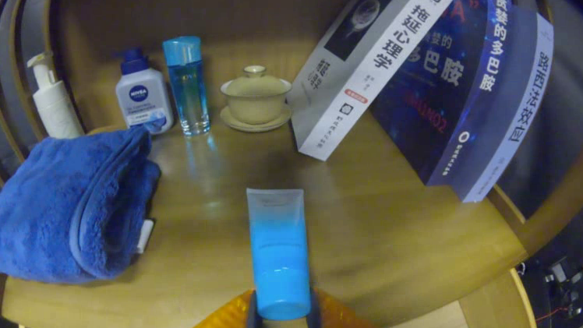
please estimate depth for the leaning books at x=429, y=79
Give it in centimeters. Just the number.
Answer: 22.3
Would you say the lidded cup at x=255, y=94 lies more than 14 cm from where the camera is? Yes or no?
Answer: yes
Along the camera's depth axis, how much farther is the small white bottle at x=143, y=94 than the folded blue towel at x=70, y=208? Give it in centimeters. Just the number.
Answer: 14.2
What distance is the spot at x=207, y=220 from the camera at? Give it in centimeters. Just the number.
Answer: 19.8
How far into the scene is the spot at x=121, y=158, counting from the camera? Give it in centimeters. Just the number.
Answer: 17.5
